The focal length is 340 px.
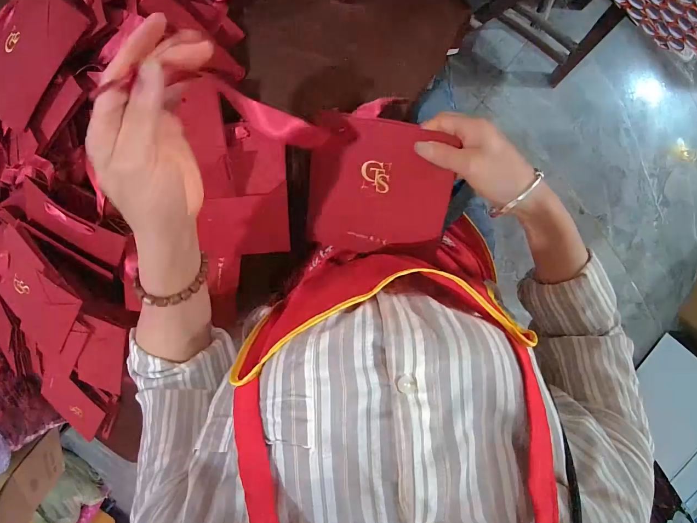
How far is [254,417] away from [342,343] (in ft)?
0.222

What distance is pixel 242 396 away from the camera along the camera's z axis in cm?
18.9

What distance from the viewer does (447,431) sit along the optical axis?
15.6cm

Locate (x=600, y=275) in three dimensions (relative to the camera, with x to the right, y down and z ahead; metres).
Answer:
(0.236, 0.011, 0.250)

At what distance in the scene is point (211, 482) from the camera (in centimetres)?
16.3

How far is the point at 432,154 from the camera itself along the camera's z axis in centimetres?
26.7

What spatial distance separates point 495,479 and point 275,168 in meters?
0.314

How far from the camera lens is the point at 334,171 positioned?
31.4cm

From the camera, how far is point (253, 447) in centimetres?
16.1

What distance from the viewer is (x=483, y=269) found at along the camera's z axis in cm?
41.6

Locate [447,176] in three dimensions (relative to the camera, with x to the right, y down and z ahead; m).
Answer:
(0.088, -0.075, 0.283)

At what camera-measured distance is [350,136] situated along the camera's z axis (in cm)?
29.5

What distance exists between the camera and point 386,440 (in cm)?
15.4

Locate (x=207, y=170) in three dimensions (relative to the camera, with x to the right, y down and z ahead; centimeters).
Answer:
(-14.5, -9.5, 31.8)
